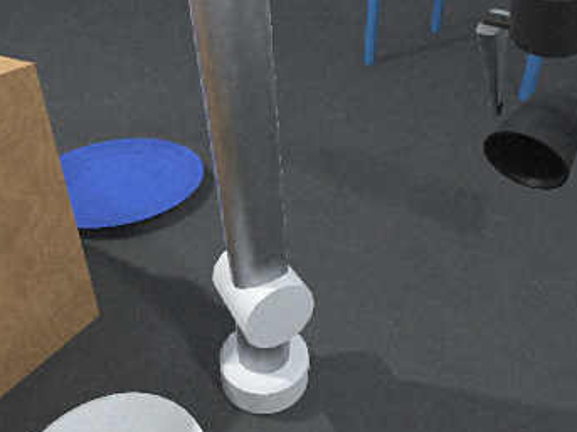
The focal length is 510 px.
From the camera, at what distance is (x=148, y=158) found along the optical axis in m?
0.840

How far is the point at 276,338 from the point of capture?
1.396 feet

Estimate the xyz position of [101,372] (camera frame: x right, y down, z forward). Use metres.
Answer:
(-0.181, 0.150, 0.506)

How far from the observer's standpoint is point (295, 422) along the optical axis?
46.4 centimetres

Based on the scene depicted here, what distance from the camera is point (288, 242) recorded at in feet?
2.197

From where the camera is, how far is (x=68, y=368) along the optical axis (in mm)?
509

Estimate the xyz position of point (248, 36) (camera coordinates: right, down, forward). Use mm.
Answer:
(-23, -104, 287)

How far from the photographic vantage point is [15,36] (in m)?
1.482

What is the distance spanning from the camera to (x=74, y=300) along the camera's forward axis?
0.526 metres

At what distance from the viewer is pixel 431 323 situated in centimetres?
55.8

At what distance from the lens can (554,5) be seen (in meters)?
0.359

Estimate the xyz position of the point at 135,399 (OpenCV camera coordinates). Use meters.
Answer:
(-0.133, 0.158, 0.458)
